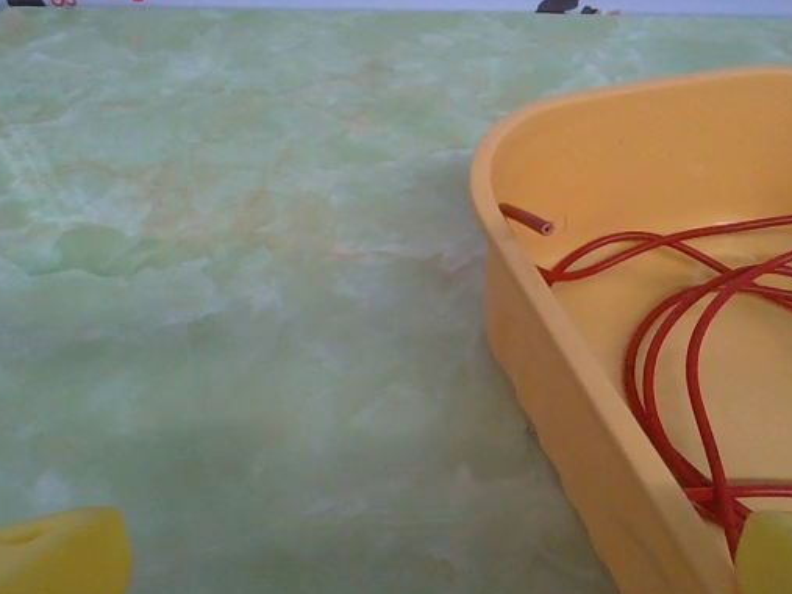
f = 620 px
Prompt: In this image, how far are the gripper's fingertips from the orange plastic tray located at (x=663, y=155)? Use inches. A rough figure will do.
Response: 6

